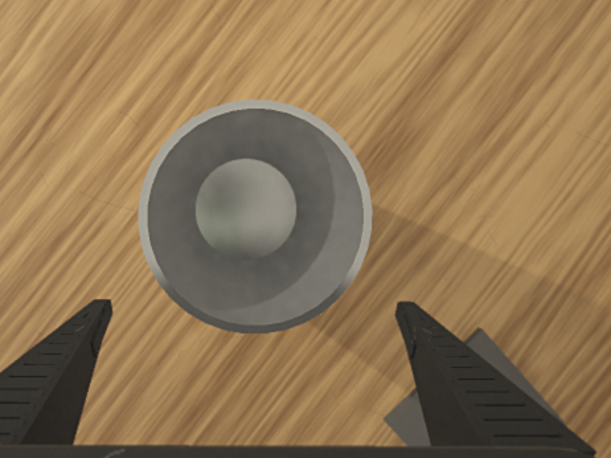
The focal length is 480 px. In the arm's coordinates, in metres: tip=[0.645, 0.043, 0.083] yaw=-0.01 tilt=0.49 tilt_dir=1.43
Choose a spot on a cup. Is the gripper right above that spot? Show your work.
Cup: pixel (254, 216)
Going straight down, the gripper lands at: (243, 267)
Gap right in the image ≈ 0.006 m
Gap up in the image ≈ 0.024 m
Image right, in the arm's axes = (cos(yaw), sin(yaw)) = (cos(-0.01), sin(-0.01)) = (1.000, -0.010)
Image up, in the arm's axes = (-sin(yaw), cos(yaw)) = (0.010, 1.000)
Move = gap right × image right + gap up × image up = 0.006 × (1.000, -0.010) + 0.024 × (0.010, 1.000) = (0.006, 0.024) m
New position = tip + move = (0.645, 0.043) + (0.006, 0.024) = (0.651, 0.067) m
Distance to move = √(0.006² + 0.024²) = 0.025 m
Lined up (within 0.02 m)? 0.025 ≥ 0.02, so no
